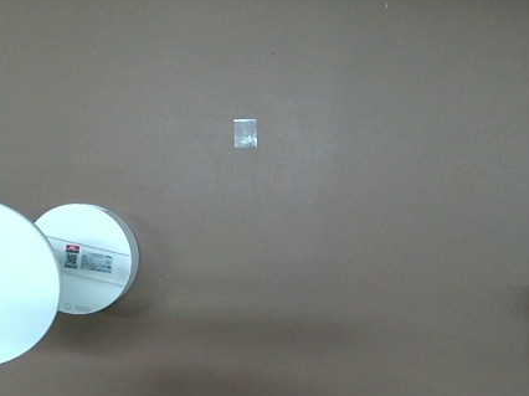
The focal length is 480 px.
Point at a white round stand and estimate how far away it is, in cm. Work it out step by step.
Location: (93, 245)
Endpoints: (78, 203), (105, 307)
Size in pixels = √((105 - 78)² + (307 - 203)²) = 107 px
True size ≈ 11.1 cm
Distance from the camera = focal length · true size / size in pixels = 480 · 11.1 / 107 = 49.8 cm
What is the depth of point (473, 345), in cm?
52.8
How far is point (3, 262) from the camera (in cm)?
32.4
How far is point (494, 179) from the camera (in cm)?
50.8
